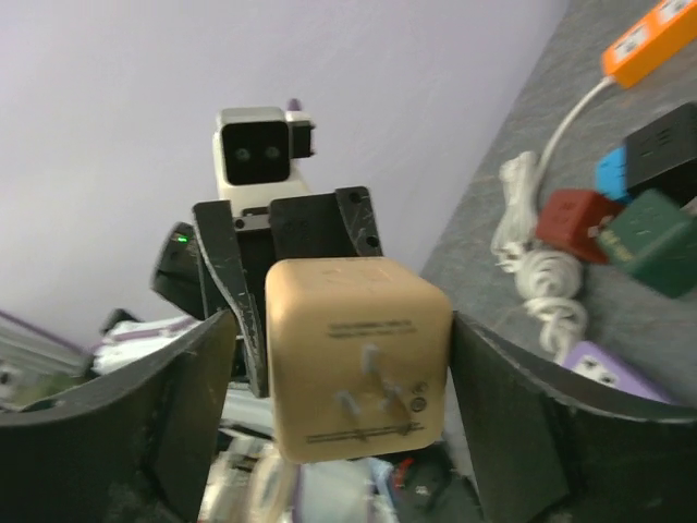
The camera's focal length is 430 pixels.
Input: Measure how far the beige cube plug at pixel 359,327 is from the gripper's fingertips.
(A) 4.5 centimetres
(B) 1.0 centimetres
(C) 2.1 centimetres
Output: C
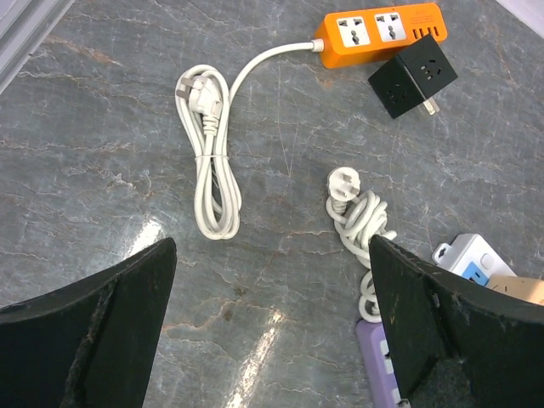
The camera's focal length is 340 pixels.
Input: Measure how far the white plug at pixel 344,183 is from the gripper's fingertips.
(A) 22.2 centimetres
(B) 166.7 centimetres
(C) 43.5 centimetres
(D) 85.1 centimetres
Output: A
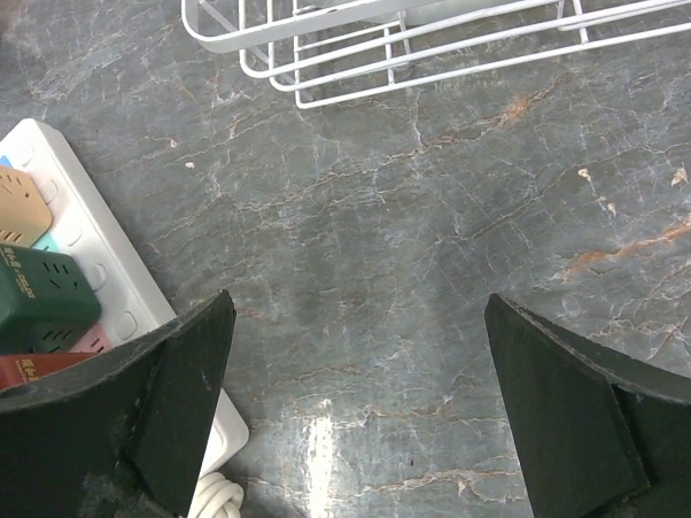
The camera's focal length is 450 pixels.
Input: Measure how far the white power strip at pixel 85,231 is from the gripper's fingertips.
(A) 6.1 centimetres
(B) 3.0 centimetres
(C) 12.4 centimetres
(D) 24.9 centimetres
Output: D
